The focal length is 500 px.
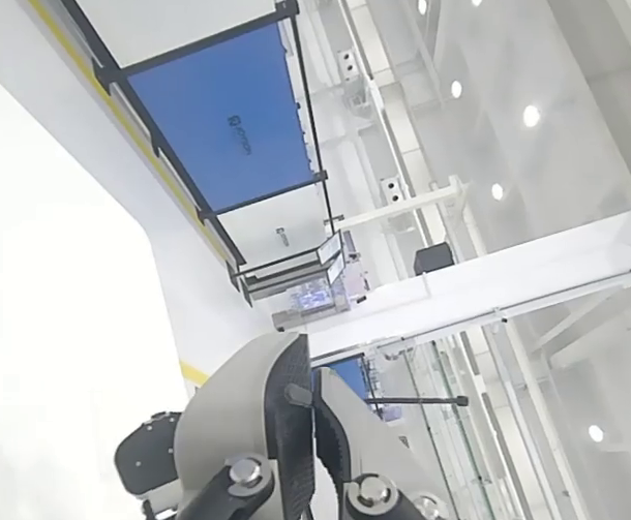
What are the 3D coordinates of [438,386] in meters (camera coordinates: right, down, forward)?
(1.430, 1.455, 5.283)

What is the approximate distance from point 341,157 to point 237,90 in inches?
117.94

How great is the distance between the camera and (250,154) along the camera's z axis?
3213mm

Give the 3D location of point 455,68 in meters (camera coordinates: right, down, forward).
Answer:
(1.500, -1.985, 5.629)

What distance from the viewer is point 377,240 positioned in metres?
5.58

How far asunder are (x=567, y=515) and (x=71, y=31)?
18.693ft

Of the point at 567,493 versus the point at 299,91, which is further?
the point at 567,493

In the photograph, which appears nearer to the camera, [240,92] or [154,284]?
[154,284]

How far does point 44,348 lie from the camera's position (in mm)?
384

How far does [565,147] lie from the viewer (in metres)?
4.29

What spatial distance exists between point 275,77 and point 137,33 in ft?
2.37

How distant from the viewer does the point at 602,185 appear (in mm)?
3914

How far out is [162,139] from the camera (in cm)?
288.9

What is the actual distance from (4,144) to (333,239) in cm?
381.4

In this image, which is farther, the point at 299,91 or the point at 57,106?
the point at 299,91

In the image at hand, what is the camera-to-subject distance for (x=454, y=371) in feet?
17.45

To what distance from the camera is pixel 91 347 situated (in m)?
0.46

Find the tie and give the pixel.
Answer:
(425, 401)
